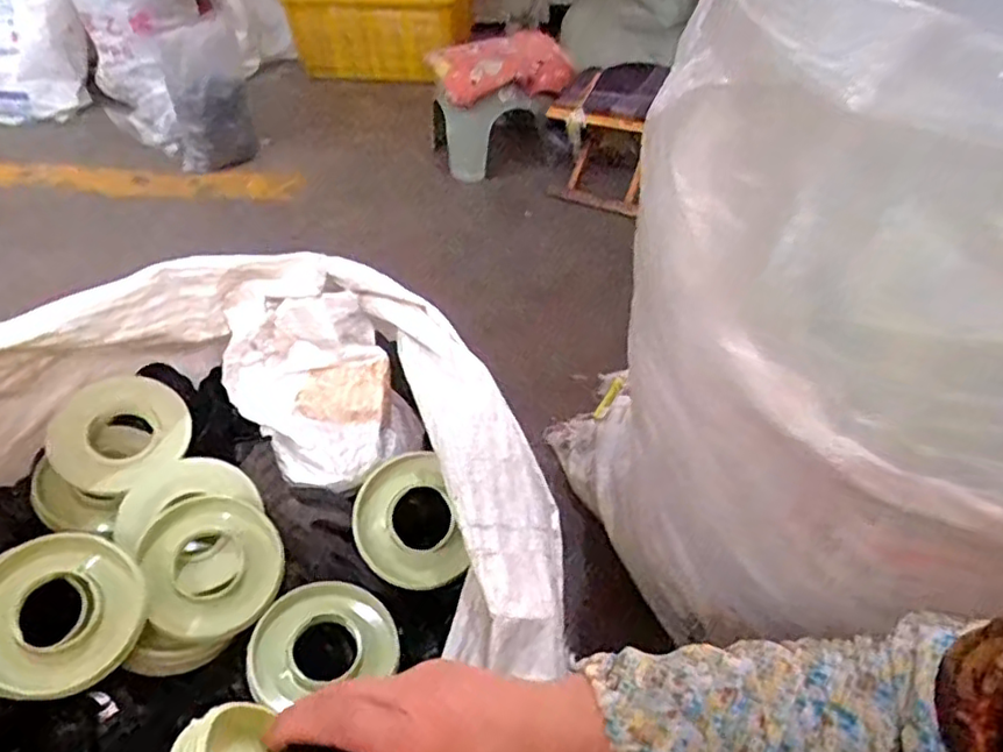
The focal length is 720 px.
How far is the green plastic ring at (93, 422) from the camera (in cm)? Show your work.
Edge pixels: (46, 435), (191, 435)
Real size: about 14.8 cm
Size in the image = 191 - 46 = 145 px
Depth = focal length * real size / size in the image = 720 * 14.8 / 145 = 73.5 cm
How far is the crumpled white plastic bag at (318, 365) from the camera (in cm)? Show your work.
Edge pixels: (248, 283), (351, 489)
Real size: about 24.0 cm
Size in the image = sqrt((351 - 248)^2 + (489 - 283)^2) = 230 px
Depth = focal length * real size / size in the image = 720 * 24.0 / 230 = 75.1 cm
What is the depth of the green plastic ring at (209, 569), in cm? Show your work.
Edge pixels: (136, 562), (285, 562)
Real size: about 14.0 cm
Size in the image = 285 - 136 = 149 px
Depth = focal length * real size / size in the image = 720 * 14.0 / 149 = 67.7 cm
